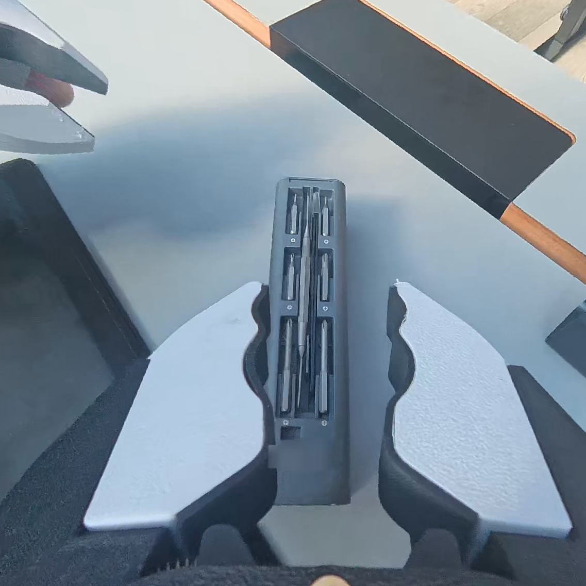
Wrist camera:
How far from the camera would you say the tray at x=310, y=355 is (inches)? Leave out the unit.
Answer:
7.5
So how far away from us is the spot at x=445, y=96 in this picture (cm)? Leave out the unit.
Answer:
33.0
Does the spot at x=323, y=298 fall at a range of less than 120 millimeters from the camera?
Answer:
No
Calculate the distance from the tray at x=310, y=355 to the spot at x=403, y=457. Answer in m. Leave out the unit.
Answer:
0.122
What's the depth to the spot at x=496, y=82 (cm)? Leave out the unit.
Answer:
34.0
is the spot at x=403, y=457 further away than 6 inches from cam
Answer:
No
